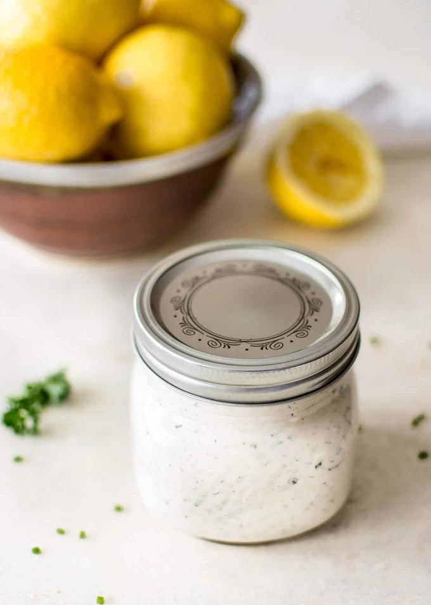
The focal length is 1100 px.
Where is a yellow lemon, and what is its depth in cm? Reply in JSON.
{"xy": [168, 89], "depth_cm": 54.1}
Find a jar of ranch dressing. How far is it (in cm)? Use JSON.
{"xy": [245, 389], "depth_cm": 38.6}
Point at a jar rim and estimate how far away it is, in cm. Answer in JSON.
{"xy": [251, 404], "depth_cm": 38.8}
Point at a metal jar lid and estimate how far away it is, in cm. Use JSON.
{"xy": [246, 321], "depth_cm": 41.4}
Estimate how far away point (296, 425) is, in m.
0.400
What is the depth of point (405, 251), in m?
0.624
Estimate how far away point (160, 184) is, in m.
0.557
